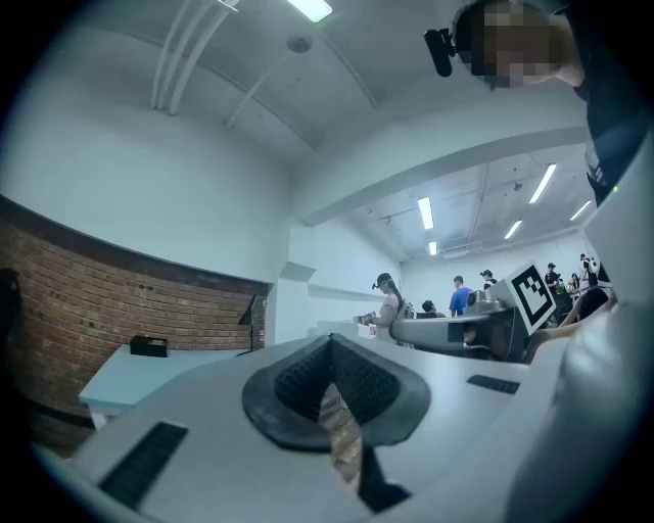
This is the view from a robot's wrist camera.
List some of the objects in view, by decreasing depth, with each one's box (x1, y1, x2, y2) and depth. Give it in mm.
1. ceiling light: [418, 198, 433, 230], 2342 mm
2. black stand: [238, 294, 258, 351], 1081 mm

